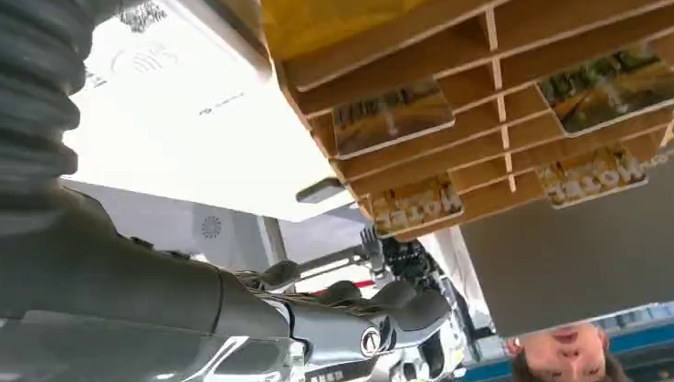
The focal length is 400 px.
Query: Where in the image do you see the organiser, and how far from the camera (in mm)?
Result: (498, 30), 184 mm
